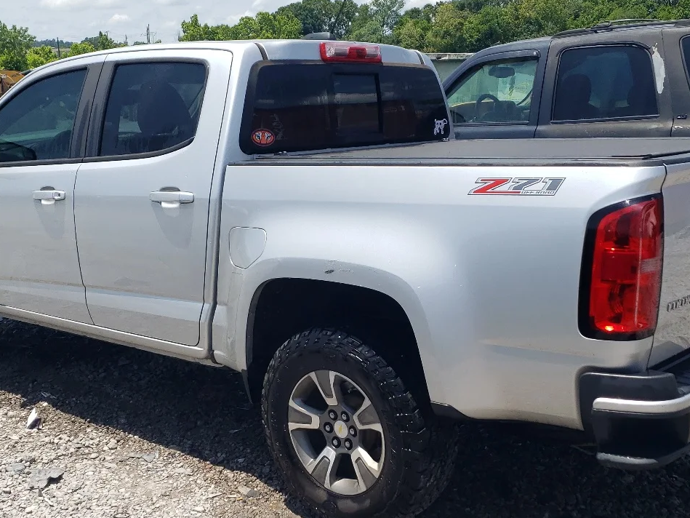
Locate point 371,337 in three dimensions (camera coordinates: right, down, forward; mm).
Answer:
(107, 313, 3527)

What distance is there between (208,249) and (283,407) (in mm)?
787

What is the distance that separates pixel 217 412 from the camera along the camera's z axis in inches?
201

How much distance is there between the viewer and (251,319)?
3.87 m

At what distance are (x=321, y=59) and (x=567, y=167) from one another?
6.04ft

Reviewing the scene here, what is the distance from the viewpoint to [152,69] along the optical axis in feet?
14.7

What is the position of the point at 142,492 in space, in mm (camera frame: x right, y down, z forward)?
(-951, 1099, 4152)

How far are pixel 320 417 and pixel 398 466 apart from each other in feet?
1.49

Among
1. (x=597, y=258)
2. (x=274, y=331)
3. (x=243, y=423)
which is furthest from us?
(x=243, y=423)

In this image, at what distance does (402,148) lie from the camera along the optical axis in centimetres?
459

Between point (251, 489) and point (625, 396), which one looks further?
point (251, 489)

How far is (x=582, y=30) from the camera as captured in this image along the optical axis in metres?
7.65

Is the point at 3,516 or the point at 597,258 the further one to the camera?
the point at 3,516

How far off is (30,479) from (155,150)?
1.71 m

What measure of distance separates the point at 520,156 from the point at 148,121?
197cm

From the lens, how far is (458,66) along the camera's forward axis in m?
8.08

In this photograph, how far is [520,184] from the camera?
2.99 m

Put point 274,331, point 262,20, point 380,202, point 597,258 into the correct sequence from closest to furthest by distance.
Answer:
point 597,258 → point 380,202 → point 274,331 → point 262,20

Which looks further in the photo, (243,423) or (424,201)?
(243,423)

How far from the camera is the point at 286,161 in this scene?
3789 millimetres

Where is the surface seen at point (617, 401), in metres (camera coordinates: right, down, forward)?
(0.88, 0.46, 2.85)

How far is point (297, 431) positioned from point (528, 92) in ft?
15.8

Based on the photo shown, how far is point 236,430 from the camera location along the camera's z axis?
15.9ft
